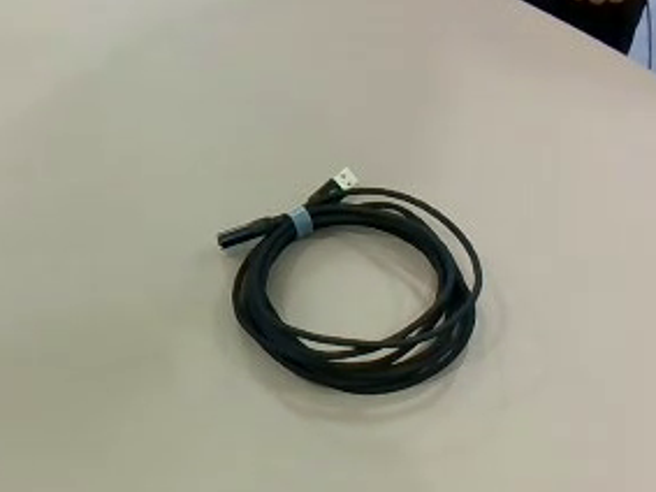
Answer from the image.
does point (348, 356) sit further than 30 cm away from the lens
(1) Yes (2) No
Answer: 1
How far away does point (165, 49) sit from the point where this was shot?
(1) 64.5 cm (2) 42.7 cm (3) 97.2 cm
Answer: 1
Along the viewing direction, how far away is point (344, 305)?
(1) 48.3 cm (2) 24.5 cm (3) 95.3 cm (4) 188.0 cm
Answer: 1
Find out if point (191, 149) is farther than 130 cm from the camera
(1) No (2) Yes
Answer: 1
